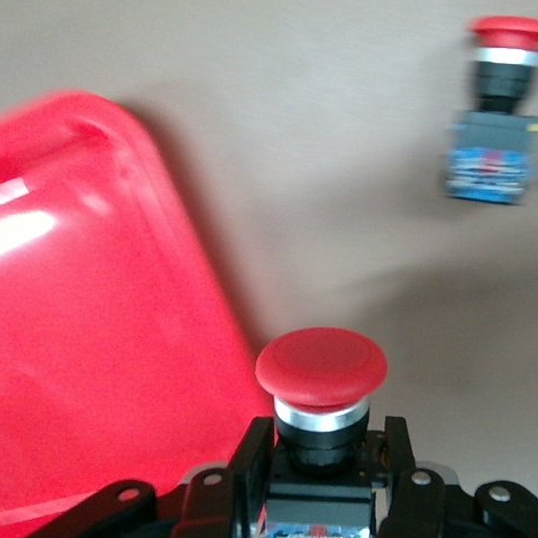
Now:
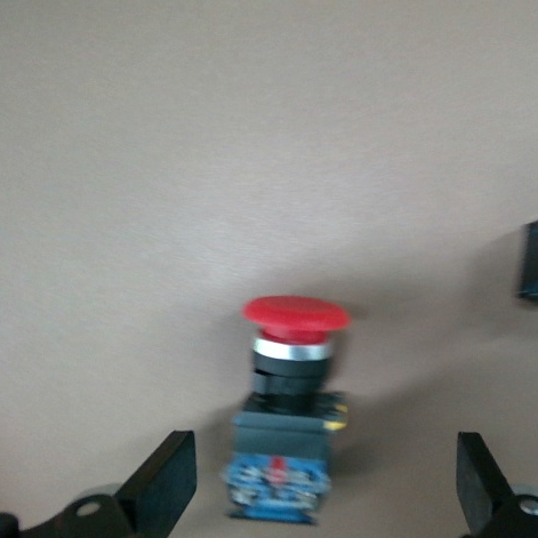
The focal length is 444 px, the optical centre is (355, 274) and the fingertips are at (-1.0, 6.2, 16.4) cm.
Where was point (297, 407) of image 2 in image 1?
[509, 109]
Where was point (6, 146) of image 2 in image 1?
out of view
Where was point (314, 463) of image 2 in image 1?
[522, 155]
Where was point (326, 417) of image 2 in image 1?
[535, 119]
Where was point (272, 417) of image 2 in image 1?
[491, 116]
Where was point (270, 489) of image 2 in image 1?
[482, 176]
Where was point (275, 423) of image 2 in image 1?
[493, 121]
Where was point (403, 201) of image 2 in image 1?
out of view
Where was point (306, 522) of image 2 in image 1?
[509, 203]
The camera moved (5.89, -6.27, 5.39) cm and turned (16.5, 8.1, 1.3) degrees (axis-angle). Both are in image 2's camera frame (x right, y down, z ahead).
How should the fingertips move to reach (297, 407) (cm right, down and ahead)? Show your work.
Match in image 1: (509, 109)
Lens distortion: small
Without the rotation = (509, 109) rotated by (-16.5, -8.1, -1.3) degrees = (432, 245)
Shift in y = 245 - 407 = -162 px
Pixels from centre = 245 - 274 = -29 px
Depth = (focal length * move down - pixels from centre * move ahead) / shift = (444 * (-6.27) - (-29) * 5.39) / (-162) = (-2783.88 - (-156.31)) / (-162) = -2627.57 / (-162) = 16.2 cm
Right of the camera = (x - centre x) * depth / focal length = (297 - 355) * 16.2 / 444 = -2.1 cm
Down from the camera = (y - centre y) * depth / focal length = (407 - 274) * 16.2 / 444 = 4.9 cm
Offset = (right, down, depth) - fingertips = (-2.1, 4.9, 16.2) - (-1.0, 6.2, 16.4) = (-1.1, -1.3, -0.2) cm
Is that point where the fingertips would close? maybe
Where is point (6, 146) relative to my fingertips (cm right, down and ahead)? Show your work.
Match in image 1: out of view, so can't triangulate
Depth ~ 17.6 cm
Right of the camera ~ -14.0 cm
Down from the camera ~ -5.1 cm
Offset = (right, down, depth) - fingertips = (-14.0, -5.1, 17.6) - (-1.0, 6.2, 16.4) = (-13.0, -11.3, 1.2) cm
Is that point where the fingertips would close? no
